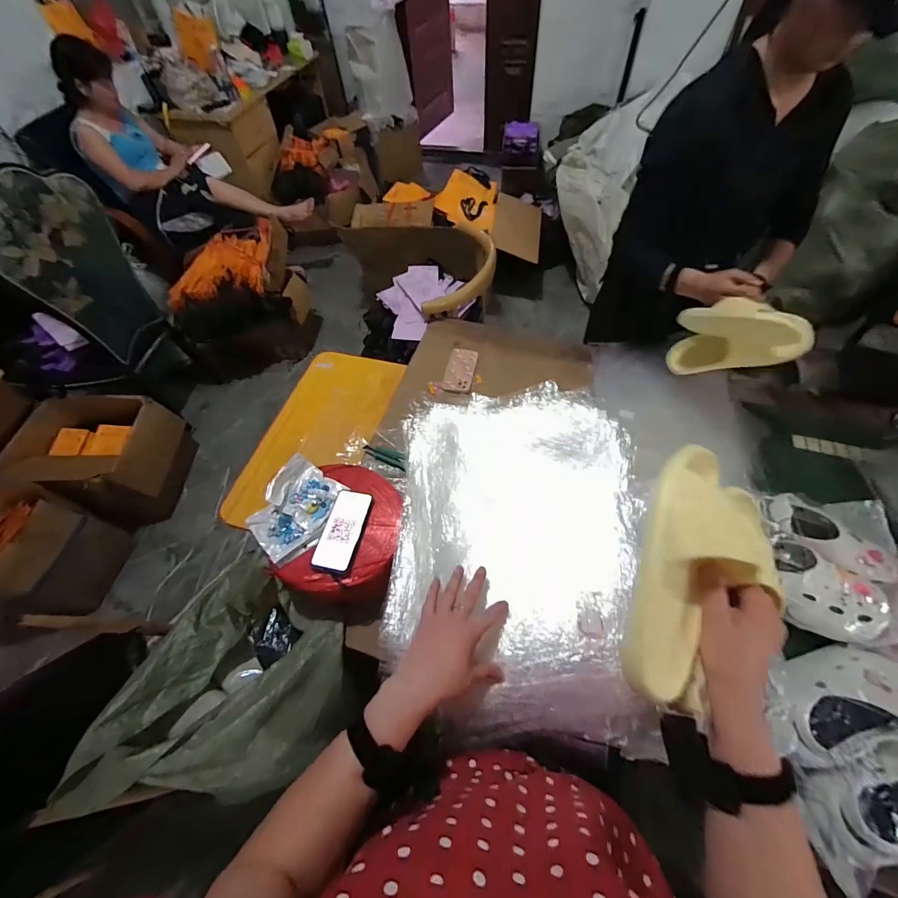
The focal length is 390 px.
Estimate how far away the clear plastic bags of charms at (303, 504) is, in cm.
77.2
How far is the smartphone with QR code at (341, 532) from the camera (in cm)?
76.2
